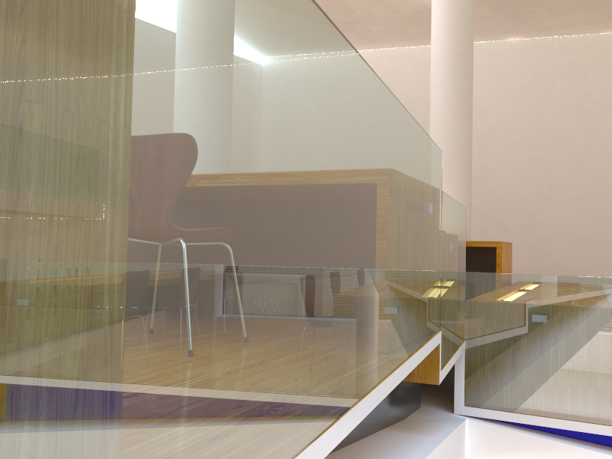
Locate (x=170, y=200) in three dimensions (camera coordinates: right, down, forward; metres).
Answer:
(-0.14, -0.03, 0.69)

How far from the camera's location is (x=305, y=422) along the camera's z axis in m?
1.12

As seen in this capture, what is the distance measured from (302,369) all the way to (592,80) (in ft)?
25.3

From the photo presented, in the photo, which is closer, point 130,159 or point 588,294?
point 130,159

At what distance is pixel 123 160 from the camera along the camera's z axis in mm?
605

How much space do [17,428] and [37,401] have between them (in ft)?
0.08

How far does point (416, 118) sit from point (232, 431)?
807 cm

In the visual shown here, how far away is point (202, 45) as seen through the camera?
75 centimetres

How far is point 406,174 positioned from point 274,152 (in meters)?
1.12

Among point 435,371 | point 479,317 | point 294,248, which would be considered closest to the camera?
point 294,248

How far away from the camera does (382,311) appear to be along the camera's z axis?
67.6 inches

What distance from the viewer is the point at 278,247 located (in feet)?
3.25

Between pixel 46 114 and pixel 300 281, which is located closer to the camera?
pixel 46 114

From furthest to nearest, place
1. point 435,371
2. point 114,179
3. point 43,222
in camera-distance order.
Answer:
point 435,371, point 114,179, point 43,222

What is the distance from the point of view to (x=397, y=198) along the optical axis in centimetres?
190

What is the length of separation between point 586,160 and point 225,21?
7.76m

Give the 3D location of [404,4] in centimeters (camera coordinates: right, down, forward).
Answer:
(107, -244, 723)

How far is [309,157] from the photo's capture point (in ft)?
3.71

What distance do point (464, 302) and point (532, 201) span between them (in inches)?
180

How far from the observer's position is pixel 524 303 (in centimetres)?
372

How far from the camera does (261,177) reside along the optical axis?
3.03ft

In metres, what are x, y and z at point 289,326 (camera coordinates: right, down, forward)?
(-0.03, 0.15, 1.04)

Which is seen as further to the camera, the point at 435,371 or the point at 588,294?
the point at 588,294
